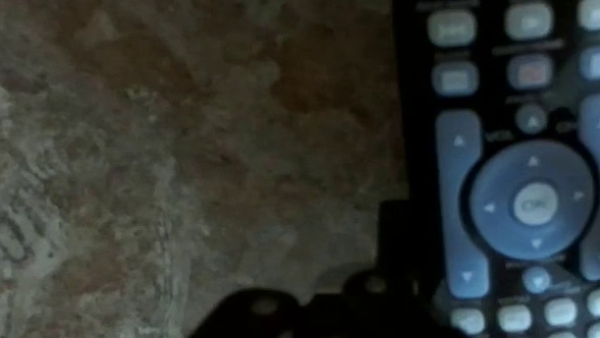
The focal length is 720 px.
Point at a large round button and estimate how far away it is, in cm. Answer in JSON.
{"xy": [533, 193], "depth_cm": 14.5}
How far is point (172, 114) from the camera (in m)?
0.171
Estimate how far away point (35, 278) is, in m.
0.184
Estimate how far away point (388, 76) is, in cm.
16.9
